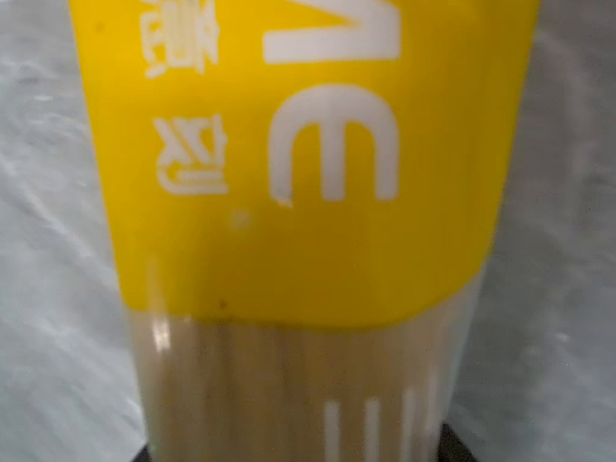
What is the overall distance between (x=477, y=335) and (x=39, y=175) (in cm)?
11.2

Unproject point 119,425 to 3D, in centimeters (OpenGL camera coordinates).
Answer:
(-5.8, -5.6, -12.5)

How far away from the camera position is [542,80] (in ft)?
0.230

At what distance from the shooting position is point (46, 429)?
0.135 meters

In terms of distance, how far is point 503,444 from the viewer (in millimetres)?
96

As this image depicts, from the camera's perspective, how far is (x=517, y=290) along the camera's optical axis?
3.28 inches

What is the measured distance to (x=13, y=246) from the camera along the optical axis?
0.369ft

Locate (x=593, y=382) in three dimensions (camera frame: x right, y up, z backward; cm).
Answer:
(5.9, -2.9, -8.6)

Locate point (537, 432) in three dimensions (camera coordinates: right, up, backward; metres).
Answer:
(0.051, -0.042, -0.093)

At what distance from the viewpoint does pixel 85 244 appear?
4.17 inches

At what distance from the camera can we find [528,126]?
0.073 m

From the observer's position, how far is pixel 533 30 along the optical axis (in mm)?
67

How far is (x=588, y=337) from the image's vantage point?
8.3 centimetres
